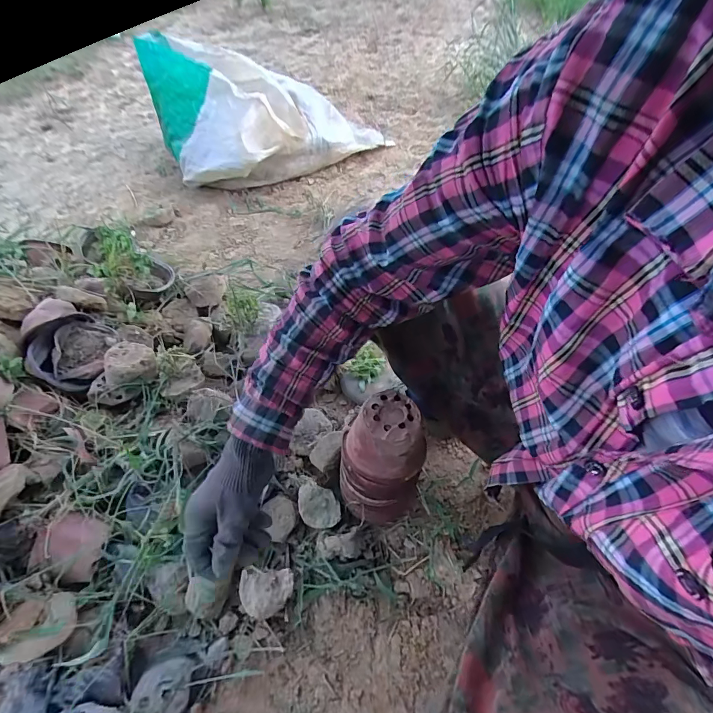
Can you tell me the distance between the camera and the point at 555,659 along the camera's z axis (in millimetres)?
284

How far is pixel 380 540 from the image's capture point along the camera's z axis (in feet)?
1.922

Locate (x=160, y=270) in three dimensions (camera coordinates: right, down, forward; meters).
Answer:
(-0.413, -0.181, 0.842)

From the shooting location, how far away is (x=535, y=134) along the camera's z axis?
7.73 inches

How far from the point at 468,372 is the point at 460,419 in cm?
7.1

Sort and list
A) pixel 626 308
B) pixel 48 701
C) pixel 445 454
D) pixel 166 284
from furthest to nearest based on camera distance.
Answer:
pixel 166 284
pixel 445 454
pixel 48 701
pixel 626 308

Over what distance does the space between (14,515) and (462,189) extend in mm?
646

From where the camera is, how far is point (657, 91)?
16.1 cm

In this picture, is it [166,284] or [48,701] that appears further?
[166,284]

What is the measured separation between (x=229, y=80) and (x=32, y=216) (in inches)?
28.02

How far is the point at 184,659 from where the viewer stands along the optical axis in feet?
1.603

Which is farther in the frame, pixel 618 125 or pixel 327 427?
pixel 327 427

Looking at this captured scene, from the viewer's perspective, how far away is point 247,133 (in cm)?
102.9

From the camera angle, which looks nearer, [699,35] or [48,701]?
[699,35]

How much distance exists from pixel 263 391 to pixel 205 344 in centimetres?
43.8

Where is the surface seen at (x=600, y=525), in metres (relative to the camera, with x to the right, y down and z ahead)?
(0.148, 0.102, 0.243)

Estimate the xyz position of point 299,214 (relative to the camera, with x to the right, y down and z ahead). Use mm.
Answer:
(-152, -378, 1068)

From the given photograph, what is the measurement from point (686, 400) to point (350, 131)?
1.246 metres

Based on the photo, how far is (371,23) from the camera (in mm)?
1499

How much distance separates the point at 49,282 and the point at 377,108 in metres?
1.105

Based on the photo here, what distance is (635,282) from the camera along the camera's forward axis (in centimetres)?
20.6

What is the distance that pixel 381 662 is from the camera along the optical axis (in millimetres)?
503

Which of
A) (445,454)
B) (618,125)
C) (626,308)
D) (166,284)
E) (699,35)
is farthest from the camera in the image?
(166,284)
